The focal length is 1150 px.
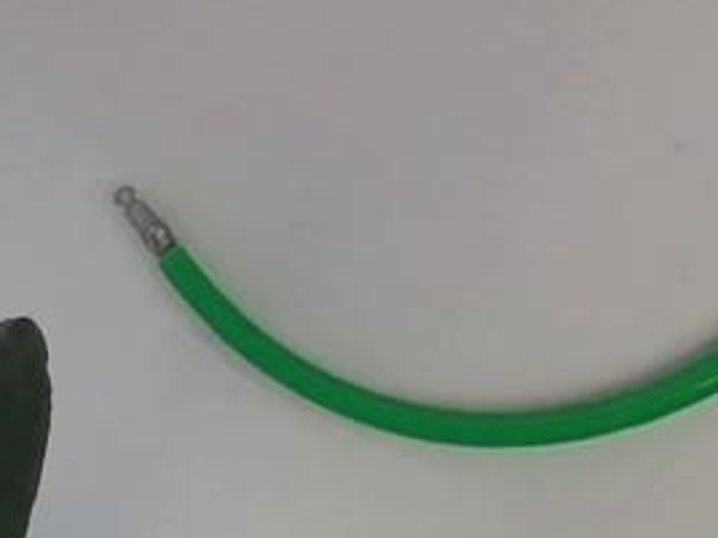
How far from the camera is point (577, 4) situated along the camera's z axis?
0.401 metres

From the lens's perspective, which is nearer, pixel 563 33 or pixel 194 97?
pixel 563 33

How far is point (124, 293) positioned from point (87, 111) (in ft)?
0.257

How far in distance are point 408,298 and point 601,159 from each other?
8.3 cm

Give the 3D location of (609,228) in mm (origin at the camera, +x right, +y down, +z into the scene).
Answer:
(85, -14, 387)

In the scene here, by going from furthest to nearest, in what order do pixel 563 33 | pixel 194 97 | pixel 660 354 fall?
pixel 194 97 → pixel 563 33 → pixel 660 354

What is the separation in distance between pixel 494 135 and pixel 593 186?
0.133ft

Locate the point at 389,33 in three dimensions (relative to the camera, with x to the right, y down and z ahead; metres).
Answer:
(0.012, -0.088, 0.427)

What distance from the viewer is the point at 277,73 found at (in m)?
0.441

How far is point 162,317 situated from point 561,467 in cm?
16.2

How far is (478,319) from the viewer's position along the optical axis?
39.9cm

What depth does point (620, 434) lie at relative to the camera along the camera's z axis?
37.6 cm

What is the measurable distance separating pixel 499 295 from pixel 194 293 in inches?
4.55

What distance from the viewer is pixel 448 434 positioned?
39.1 centimetres

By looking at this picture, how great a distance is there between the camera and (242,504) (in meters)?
0.422

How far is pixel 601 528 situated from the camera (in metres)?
0.375

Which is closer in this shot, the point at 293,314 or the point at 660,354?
the point at 660,354

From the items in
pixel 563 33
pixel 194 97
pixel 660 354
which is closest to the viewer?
pixel 660 354

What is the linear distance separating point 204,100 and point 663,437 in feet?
0.704

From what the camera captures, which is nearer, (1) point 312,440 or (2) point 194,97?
(1) point 312,440

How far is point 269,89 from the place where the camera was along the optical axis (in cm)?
44.2

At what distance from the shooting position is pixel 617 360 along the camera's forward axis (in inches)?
14.96

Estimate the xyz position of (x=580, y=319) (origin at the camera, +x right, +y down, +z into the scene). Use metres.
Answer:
(0.075, 0.017, 0.386)
